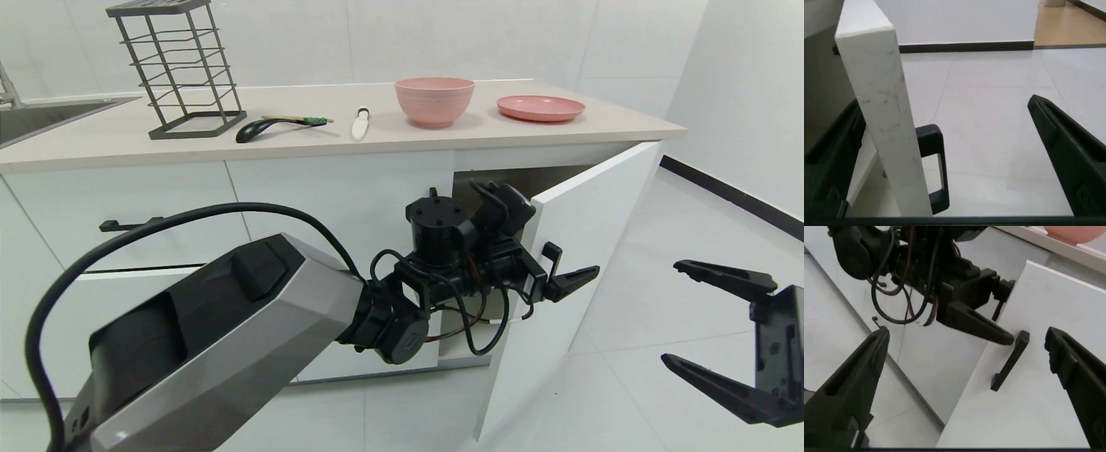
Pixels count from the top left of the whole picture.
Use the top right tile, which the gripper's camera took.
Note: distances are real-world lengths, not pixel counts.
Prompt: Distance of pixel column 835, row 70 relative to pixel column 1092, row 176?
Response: Approx. 50.0 cm.

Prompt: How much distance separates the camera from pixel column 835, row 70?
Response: Approx. 44.3 cm.

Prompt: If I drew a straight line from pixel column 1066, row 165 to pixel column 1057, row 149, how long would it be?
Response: Approx. 0.9 cm.

